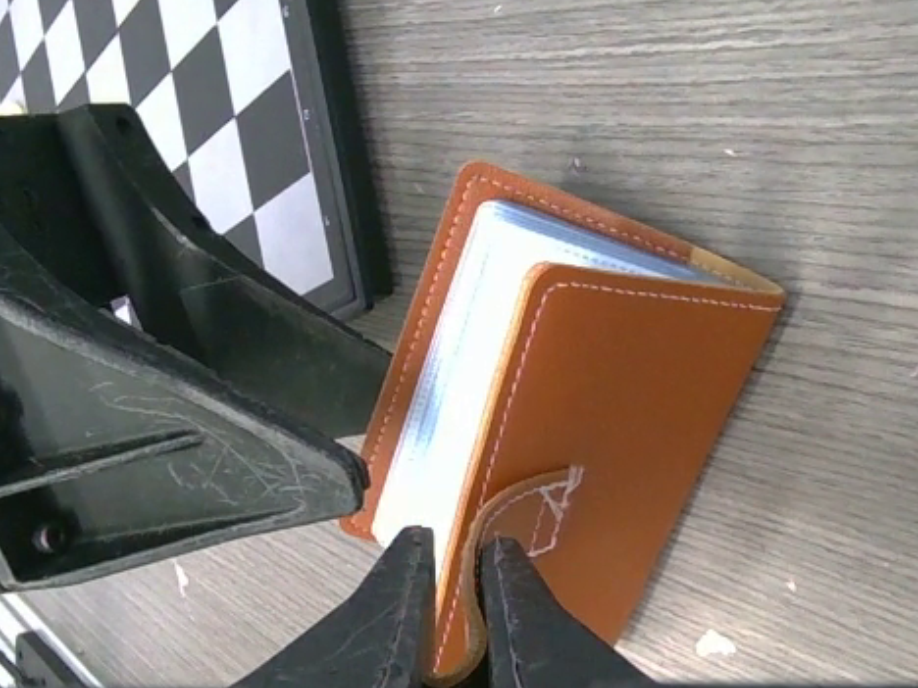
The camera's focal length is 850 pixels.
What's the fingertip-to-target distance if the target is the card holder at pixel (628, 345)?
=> Around 2.1 in.
